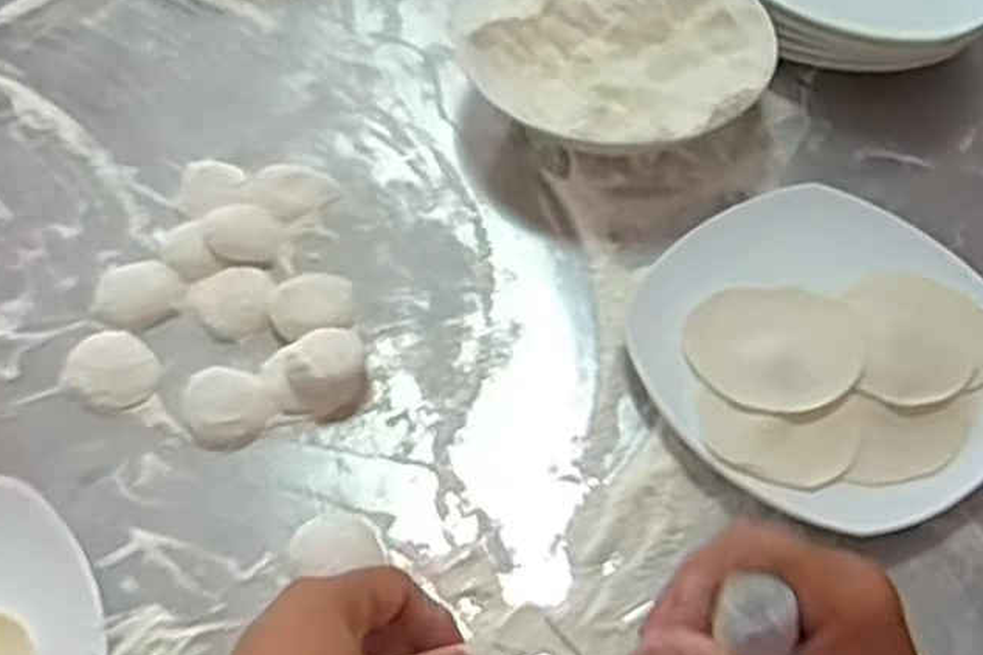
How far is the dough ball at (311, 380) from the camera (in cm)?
51.9
